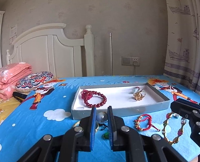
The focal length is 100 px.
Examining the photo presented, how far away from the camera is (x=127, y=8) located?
787 millimetres

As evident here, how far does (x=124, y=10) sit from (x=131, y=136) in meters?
1.06

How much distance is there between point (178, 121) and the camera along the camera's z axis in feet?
0.68

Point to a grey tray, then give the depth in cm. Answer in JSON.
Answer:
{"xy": [118, 108], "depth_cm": 24.8}

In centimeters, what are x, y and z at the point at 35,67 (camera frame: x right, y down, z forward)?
(-82.2, -17.5, 110.7)

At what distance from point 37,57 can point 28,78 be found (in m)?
0.45

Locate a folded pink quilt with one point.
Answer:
(8,79)

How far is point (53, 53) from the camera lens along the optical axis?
3.309 feet

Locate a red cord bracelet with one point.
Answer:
(143, 122)

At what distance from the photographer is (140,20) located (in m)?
0.80

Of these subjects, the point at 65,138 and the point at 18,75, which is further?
the point at 18,75

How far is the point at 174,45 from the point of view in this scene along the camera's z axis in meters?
0.56

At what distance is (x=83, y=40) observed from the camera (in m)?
0.91

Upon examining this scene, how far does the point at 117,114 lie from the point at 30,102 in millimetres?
347

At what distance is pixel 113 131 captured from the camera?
69 mm

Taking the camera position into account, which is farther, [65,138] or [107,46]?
[107,46]

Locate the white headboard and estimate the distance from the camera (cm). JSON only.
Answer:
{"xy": [49, 48], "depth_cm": 100.1}

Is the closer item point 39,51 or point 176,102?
point 176,102

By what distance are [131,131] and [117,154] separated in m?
0.13

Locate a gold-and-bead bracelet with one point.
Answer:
(175,129)

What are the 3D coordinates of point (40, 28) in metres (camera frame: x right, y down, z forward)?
(-0.691, -0.613, 0.926)

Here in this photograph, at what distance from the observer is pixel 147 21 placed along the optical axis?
0.79 meters

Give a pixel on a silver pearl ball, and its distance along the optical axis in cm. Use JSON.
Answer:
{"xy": [102, 117], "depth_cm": 11.5}
